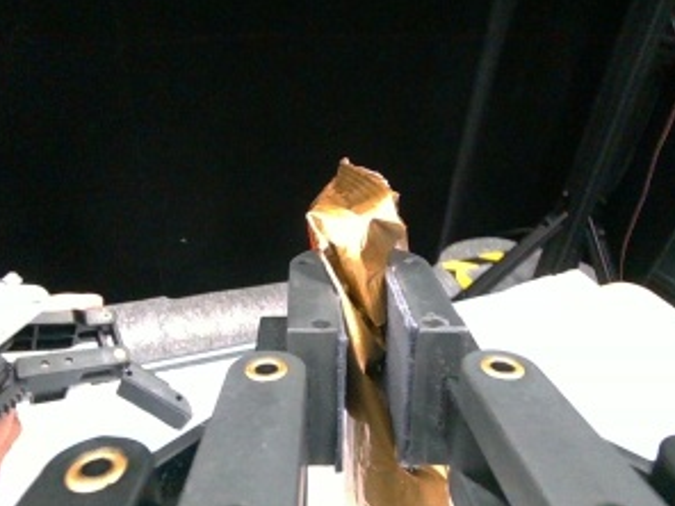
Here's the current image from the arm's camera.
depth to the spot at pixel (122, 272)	1117 millimeters
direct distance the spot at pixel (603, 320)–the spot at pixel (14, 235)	1050 millimeters
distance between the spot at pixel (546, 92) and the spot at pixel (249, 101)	710 millimeters
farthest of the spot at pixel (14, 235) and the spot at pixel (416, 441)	the spot at pixel (14, 235)
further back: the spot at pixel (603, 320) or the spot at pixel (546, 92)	the spot at pixel (546, 92)
